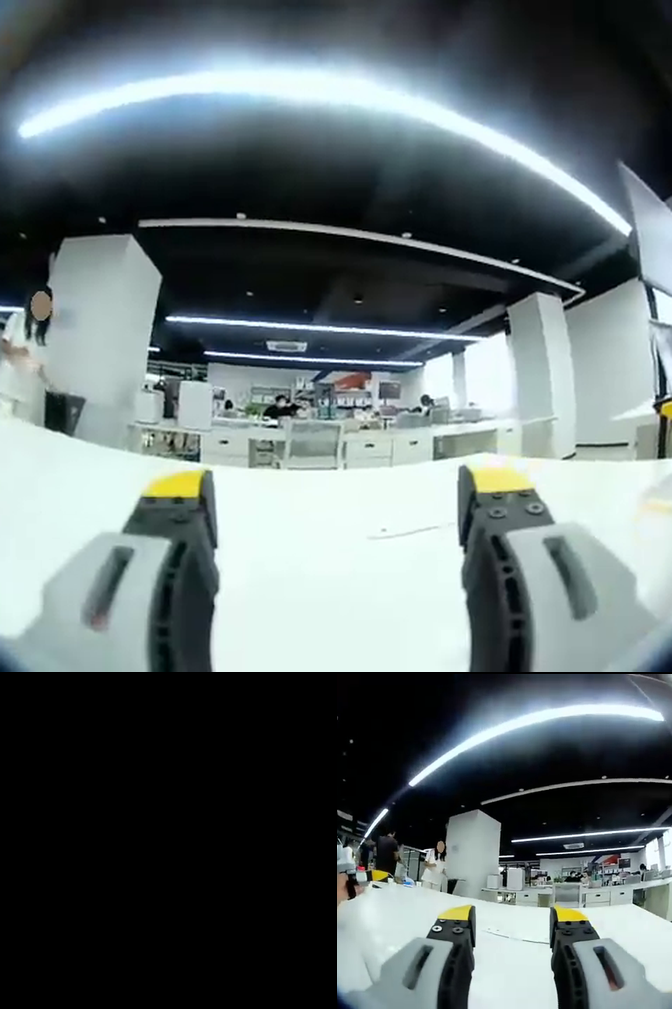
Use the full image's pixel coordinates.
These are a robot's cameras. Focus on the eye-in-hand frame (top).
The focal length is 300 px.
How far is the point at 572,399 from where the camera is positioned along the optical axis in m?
3.251

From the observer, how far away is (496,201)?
2.279 m

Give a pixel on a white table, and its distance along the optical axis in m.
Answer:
(327, 561), 0.322 m

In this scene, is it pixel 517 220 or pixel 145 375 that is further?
pixel 145 375

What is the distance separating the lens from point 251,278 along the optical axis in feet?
11.868

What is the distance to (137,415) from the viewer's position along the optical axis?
2.059m

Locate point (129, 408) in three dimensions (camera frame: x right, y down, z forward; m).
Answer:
(-2.126, 0.747, 2.437)

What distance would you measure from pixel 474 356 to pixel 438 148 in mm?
5043

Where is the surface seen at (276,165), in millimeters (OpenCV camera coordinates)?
(-466, -1339, 2019)

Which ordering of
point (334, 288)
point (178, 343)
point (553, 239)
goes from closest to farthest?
1. point (553, 239)
2. point (334, 288)
3. point (178, 343)

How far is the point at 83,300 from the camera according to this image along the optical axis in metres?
2.089

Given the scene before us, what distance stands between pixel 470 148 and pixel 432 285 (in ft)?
7.295

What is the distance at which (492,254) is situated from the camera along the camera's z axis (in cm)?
308.9

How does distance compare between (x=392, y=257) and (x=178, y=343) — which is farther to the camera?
(x=178, y=343)

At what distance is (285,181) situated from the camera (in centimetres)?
218.5

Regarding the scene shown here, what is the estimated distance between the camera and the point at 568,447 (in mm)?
3004

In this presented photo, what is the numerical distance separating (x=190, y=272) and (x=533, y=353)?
4.899m

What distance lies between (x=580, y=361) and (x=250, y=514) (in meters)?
5.198
